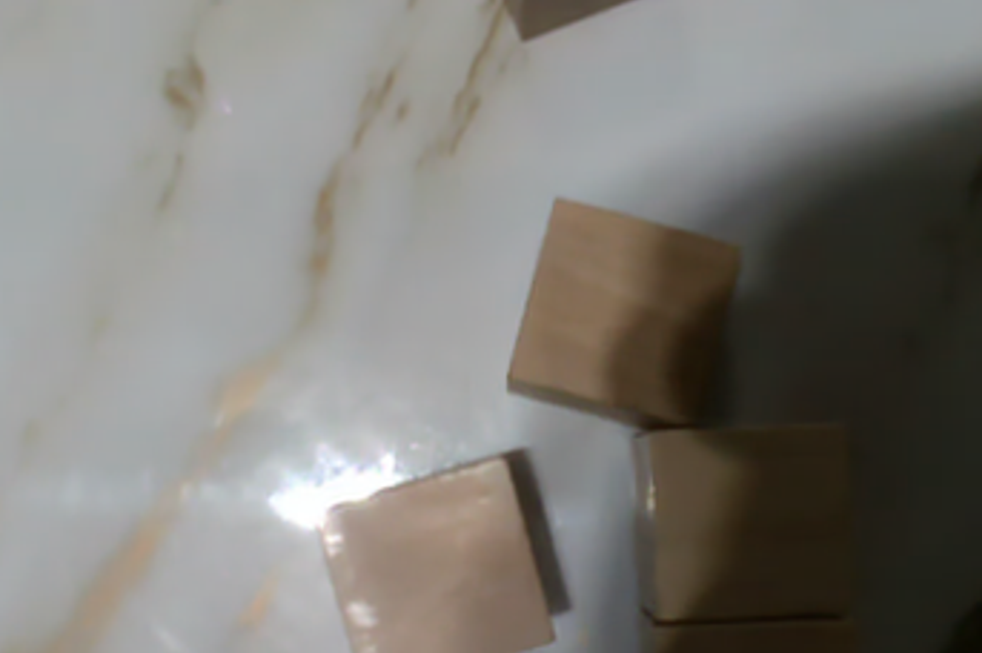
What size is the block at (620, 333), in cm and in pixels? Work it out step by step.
Physical span ≈ 3.0 cm
Edges: (599, 414), (651, 223)
Span in pixels = √((651 - 599)² + (414 - 223)²) = 198 px
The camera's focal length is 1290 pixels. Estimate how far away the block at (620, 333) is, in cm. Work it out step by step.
Depth = focal length · physical span / span in pixels = 1290 · 3.0 / 198 = 19.5 cm
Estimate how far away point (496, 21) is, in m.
0.228
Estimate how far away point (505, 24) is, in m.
0.228
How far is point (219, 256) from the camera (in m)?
0.225
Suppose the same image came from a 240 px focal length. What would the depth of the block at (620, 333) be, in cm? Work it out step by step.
Depth = focal length · physical span / span in pixels = 240 · 3.0 / 198 = 3.6 cm
